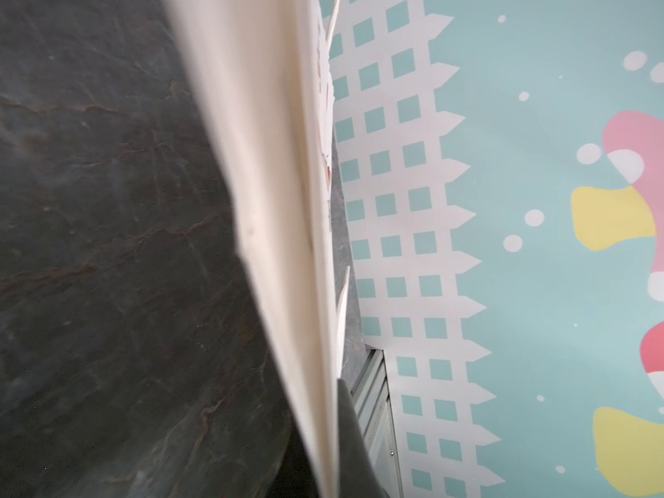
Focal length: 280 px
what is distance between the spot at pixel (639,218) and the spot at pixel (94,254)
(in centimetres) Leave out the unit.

48.5

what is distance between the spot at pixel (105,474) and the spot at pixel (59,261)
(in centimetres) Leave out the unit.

7.5

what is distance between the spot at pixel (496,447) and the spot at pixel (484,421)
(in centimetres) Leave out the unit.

3.7

